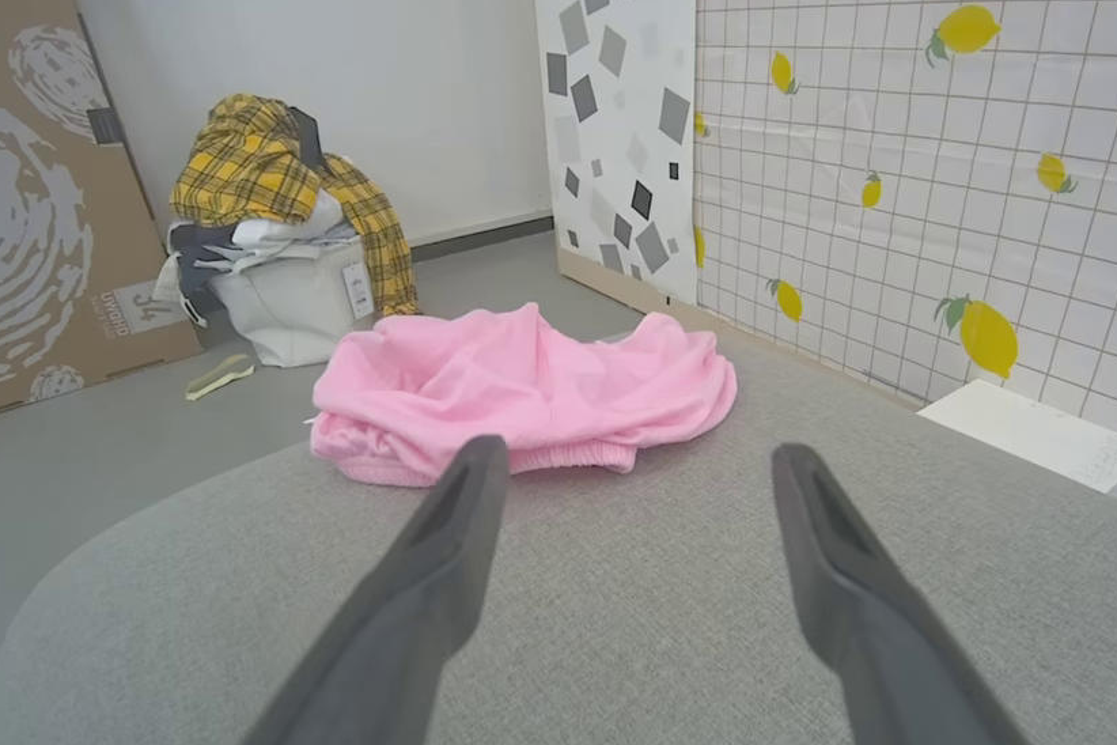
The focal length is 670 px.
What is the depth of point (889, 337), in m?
0.98
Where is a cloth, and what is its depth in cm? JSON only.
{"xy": [435, 382], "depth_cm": 37.2}
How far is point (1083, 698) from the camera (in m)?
0.24
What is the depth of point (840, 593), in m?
0.08
